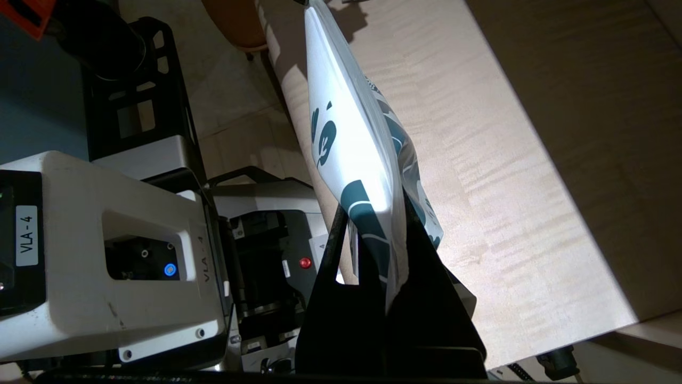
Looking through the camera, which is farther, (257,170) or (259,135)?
(259,135)

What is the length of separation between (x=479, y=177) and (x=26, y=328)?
0.355 meters

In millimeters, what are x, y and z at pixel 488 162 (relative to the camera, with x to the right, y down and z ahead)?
(133, -27, 315)

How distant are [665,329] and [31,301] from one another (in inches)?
16.67

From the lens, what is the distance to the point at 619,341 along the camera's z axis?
0.864ft

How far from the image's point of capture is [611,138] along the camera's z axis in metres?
0.304

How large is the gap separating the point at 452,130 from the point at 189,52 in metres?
1.476

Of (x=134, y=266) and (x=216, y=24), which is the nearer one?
(x=134, y=266)

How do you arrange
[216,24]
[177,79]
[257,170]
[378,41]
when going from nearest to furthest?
[378,41] → [177,79] → [216,24] → [257,170]

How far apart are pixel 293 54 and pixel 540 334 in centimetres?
35.7

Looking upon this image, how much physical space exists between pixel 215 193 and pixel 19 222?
74.4 centimetres

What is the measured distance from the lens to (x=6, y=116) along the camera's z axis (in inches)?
35.86

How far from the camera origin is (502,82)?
331 mm

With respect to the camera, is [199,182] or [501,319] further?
[199,182]

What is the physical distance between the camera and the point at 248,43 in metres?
0.776

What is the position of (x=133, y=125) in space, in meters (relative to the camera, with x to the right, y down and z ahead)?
(-0.331, -0.104, 0.534)

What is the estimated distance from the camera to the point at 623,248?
0.924 feet

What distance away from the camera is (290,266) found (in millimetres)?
860

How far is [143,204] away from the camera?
0.353m

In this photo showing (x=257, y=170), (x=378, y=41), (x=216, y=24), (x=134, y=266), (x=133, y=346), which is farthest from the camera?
(x=257, y=170)

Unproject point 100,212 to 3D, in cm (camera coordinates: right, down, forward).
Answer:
(-20.6, 1.7, 28.6)

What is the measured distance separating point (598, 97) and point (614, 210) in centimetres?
10.6

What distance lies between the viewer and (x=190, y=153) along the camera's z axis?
0.509m
